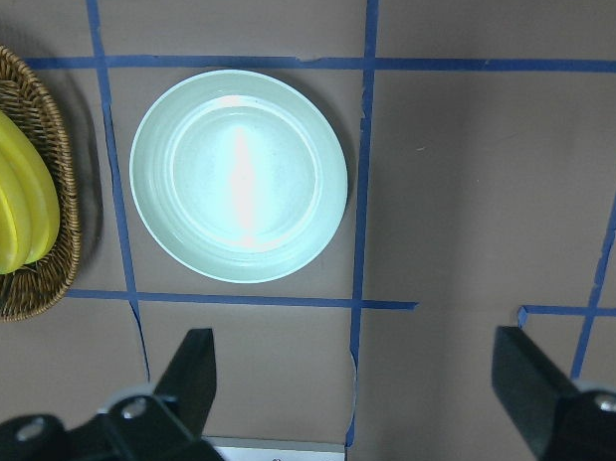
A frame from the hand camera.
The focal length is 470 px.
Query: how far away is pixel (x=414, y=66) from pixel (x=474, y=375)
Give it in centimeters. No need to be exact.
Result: around 33 cm
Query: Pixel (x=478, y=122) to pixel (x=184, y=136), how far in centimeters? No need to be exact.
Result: around 26 cm
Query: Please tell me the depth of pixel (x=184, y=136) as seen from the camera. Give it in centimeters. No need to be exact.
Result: around 42 cm
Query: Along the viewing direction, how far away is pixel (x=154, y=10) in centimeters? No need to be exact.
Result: around 40 cm
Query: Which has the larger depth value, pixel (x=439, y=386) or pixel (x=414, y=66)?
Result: pixel (x=439, y=386)
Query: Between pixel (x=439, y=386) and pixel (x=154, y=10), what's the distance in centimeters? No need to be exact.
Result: around 47 cm
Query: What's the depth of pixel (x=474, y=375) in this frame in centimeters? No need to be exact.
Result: around 50 cm
